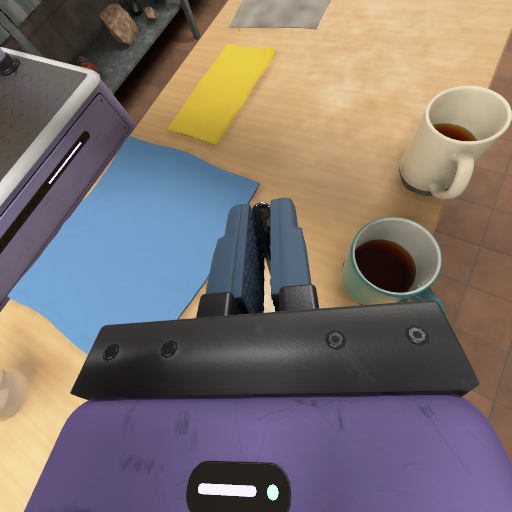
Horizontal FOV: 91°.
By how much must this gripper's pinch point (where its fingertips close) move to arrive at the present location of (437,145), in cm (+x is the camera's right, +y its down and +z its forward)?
(19.4, -10.8, 14.7)

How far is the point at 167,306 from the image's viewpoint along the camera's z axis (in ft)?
1.226

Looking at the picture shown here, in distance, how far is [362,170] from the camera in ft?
1.265

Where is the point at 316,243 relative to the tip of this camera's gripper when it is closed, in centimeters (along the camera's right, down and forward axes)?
(8.2, -0.5, 23.3)

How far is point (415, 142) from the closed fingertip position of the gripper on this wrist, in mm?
287

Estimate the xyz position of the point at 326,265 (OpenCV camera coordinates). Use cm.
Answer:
(9.8, 1.3, 35.1)

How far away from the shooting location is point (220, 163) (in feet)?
1.456

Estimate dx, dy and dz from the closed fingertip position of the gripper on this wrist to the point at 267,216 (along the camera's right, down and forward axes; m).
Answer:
(0.000, -0.006, -0.009)

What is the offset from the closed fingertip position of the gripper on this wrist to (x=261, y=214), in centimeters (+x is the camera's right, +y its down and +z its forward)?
(-0.3, -0.7, -1.1)

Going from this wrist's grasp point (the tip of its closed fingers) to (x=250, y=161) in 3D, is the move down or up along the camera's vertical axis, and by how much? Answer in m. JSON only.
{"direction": "up", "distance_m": 0.149}

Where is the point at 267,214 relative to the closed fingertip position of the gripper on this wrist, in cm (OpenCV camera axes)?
(0.0, -0.7, -1.0)

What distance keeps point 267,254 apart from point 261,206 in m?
0.031

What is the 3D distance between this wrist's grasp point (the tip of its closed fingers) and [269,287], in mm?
234

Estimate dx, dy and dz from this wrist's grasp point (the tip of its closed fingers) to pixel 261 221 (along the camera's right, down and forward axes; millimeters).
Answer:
(-3, -4, -7)

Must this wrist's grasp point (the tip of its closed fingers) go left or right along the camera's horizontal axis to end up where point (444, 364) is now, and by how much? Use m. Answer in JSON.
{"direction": "right", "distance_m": 0.033}

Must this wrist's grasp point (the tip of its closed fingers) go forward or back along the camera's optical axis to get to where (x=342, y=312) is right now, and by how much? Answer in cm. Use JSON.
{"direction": "back", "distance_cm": 6.6}

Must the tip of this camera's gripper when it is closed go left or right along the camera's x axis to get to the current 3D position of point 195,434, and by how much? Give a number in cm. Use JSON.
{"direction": "left", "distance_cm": 1.8}

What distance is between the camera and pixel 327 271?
0.348 metres
